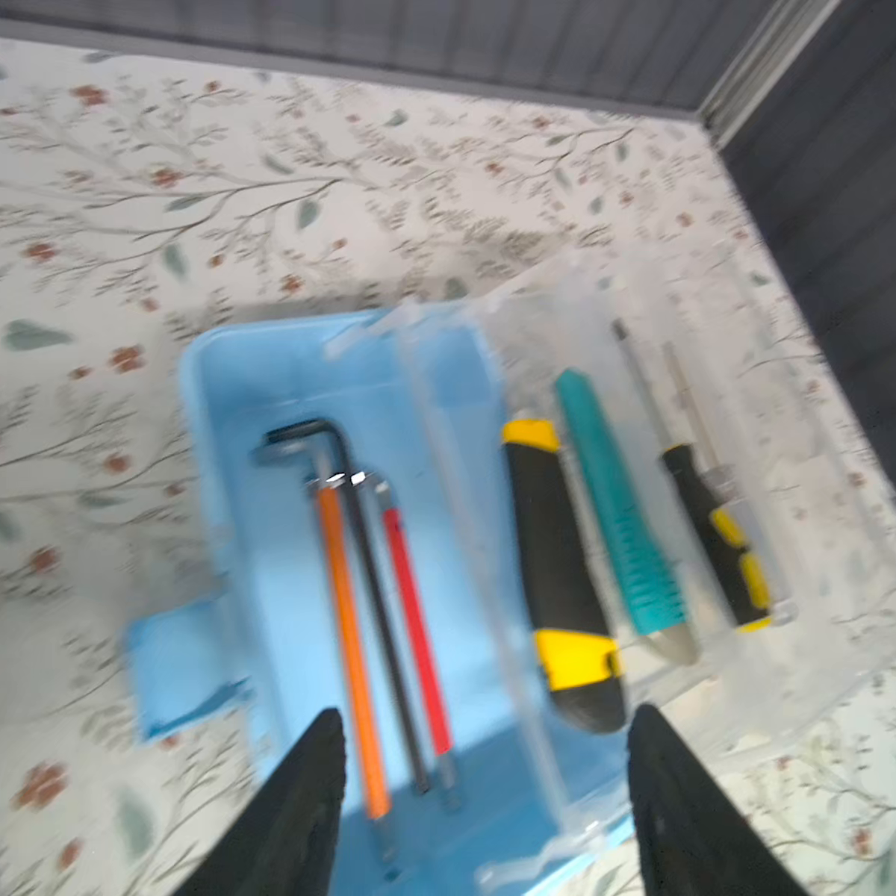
Which side edge, left or right, would the light-blue handle leave the frame through if it took the longest horizontal path out?
left

Is a right pan the correct fix for the light-blue handle being off-centre?
yes

